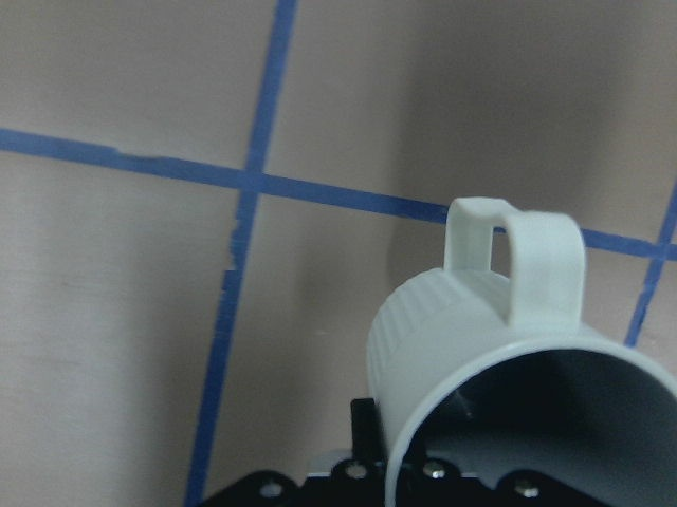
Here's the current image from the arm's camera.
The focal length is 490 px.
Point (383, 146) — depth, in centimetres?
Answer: The depth is 25.3 centimeters.
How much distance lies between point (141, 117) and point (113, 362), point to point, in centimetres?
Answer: About 12.5 centimeters.
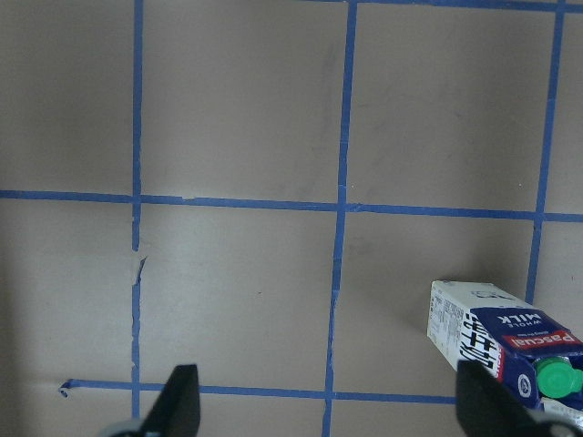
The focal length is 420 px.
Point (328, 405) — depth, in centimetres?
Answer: The depth is 54.0 centimeters.
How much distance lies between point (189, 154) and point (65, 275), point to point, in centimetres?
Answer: About 21.6 centimeters.
